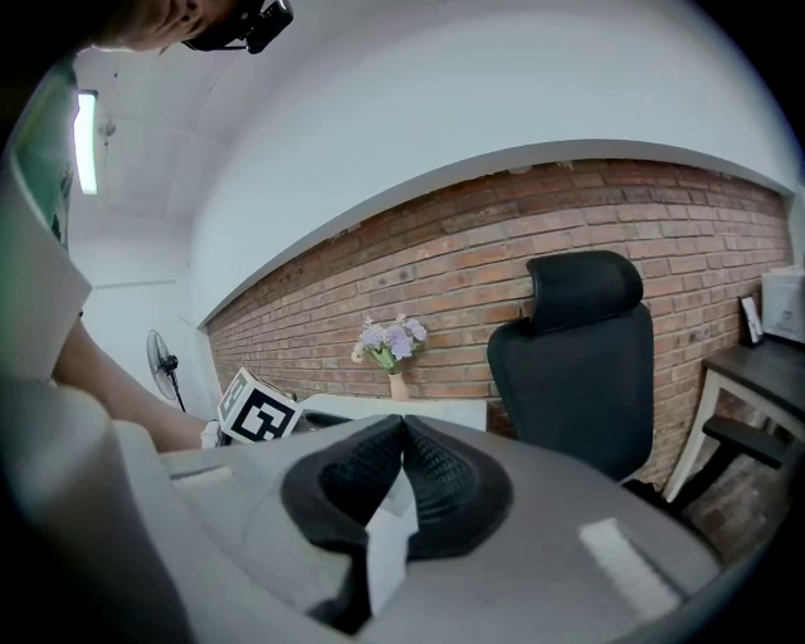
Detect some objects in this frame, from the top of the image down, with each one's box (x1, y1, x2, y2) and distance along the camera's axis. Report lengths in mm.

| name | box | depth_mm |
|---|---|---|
| purple flower bouquet | [352, 314, 428, 375] | 531 |
| pink vase | [389, 374, 409, 401] | 621 |

